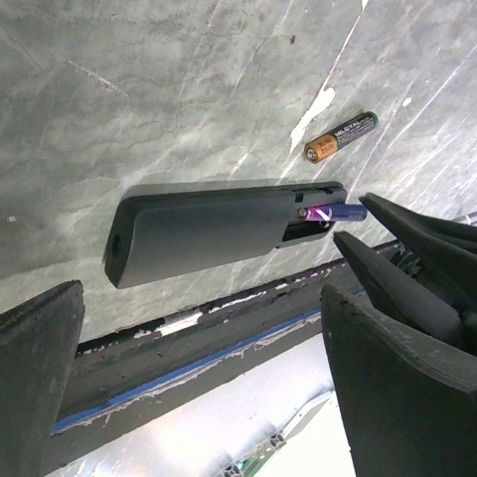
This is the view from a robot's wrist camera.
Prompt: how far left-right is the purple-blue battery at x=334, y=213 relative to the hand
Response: 2.8 inches to the right.

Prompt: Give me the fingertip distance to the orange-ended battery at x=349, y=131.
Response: 4.6 inches.

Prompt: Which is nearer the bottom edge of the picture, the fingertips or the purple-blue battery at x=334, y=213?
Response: The fingertips.

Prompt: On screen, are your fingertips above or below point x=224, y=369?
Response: Above.

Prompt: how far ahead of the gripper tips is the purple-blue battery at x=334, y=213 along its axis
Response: 3.3 inches.

